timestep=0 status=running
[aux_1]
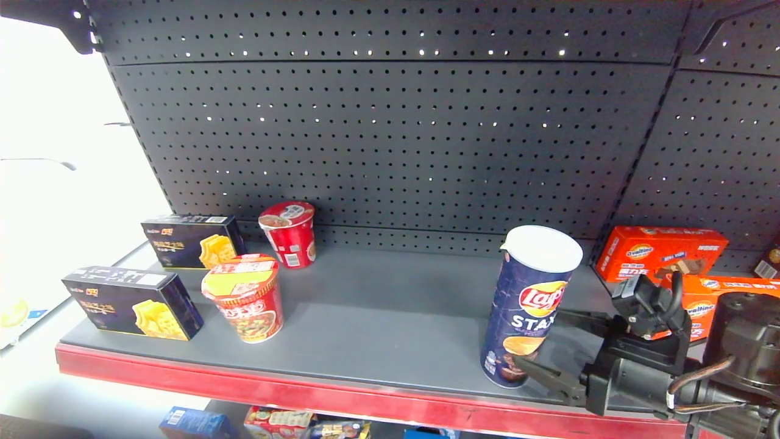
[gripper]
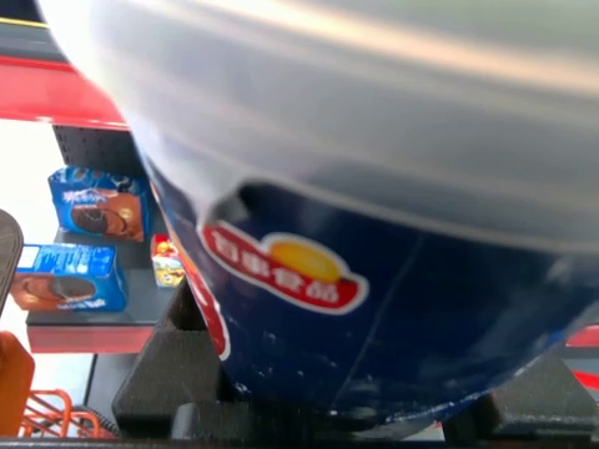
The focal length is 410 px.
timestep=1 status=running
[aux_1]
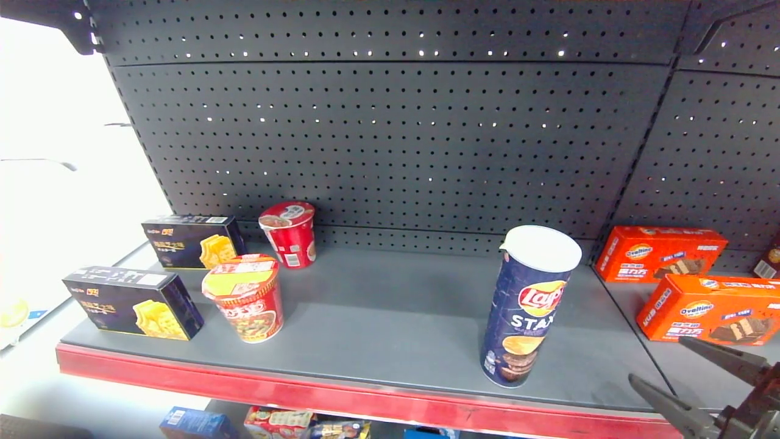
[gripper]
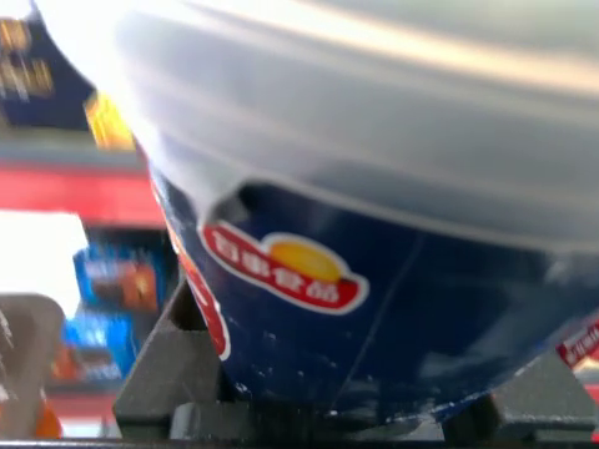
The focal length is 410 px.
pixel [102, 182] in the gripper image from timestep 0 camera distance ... 58.4cm
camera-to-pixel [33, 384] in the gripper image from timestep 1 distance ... 24.8cm
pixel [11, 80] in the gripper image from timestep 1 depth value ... 30.2cm
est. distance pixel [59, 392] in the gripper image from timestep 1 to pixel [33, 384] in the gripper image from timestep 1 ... 39.7cm
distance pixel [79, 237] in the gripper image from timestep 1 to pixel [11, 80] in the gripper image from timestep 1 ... 40.3cm
